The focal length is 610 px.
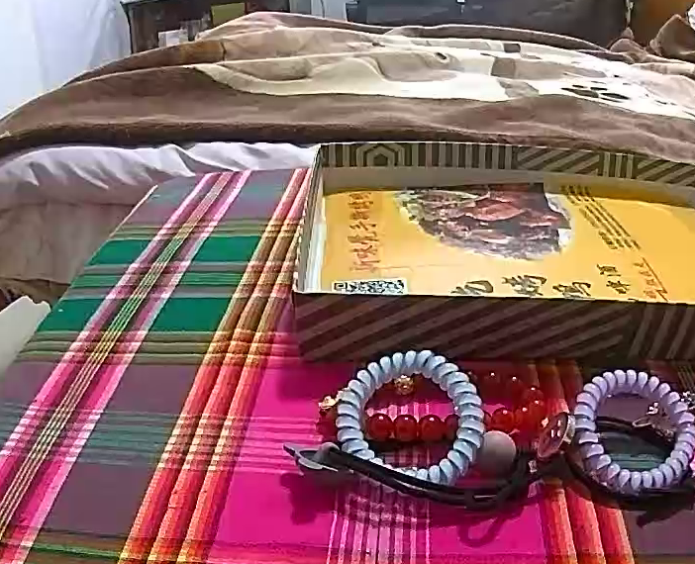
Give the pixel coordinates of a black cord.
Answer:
[407,484]

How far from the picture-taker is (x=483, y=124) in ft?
2.657

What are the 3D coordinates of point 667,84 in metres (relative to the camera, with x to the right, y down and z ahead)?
(0.779, -0.539, 1.329)

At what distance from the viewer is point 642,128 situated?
0.900 m

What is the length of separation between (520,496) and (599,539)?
0.105ft

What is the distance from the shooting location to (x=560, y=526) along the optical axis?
0.596 feet

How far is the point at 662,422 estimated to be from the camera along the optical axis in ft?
0.711

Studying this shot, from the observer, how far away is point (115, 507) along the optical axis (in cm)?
19.5

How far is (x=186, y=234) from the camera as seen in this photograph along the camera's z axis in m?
0.398

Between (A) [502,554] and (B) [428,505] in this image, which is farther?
(B) [428,505]

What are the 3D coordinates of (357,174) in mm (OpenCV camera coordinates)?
(7, -81, 452)

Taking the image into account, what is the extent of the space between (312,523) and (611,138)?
76.5 cm

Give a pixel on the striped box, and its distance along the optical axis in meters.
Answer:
(578, 327), 0.251 meters

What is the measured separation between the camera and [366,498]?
0.196m

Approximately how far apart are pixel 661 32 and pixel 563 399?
6.711 feet

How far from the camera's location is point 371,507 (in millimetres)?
193

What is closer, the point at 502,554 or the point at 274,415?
the point at 502,554

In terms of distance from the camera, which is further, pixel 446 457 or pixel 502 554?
pixel 446 457

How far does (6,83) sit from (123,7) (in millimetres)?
896
